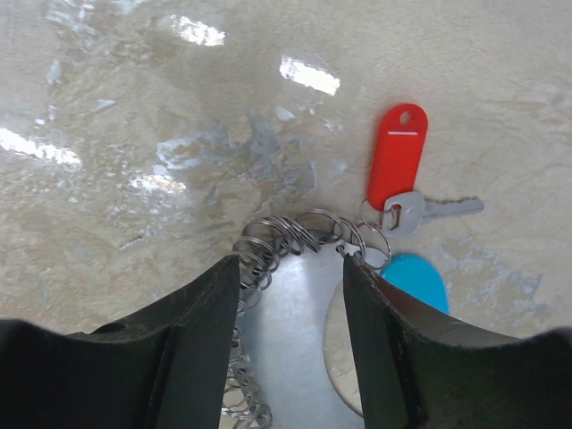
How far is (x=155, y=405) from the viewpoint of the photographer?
6.4 cm

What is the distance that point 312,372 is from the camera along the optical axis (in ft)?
0.653

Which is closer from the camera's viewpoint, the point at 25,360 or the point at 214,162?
the point at 25,360

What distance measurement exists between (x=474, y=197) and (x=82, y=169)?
0.175 metres

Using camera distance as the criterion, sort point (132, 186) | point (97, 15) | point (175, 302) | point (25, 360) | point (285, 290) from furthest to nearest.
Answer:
point (285, 290) > point (132, 186) > point (97, 15) > point (175, 302) > point (25, 360)

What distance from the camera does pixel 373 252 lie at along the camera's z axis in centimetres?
17.2

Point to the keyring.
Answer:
(286, 332)

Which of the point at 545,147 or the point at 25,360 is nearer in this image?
the point at 25,360

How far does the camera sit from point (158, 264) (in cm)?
16.1

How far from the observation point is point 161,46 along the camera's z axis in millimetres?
127

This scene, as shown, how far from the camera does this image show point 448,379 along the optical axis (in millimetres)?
51

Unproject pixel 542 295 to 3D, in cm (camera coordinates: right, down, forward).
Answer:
(14.5, 4.4, 20.2)

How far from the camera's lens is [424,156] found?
0.158 meters

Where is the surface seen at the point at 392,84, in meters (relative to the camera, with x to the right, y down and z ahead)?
(0.041, -0.056, 0.144)

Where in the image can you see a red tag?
(398, 156)

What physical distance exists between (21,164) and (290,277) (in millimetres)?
122

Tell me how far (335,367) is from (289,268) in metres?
0.074

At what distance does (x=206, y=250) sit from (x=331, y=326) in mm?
79

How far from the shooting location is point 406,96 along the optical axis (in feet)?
0.481
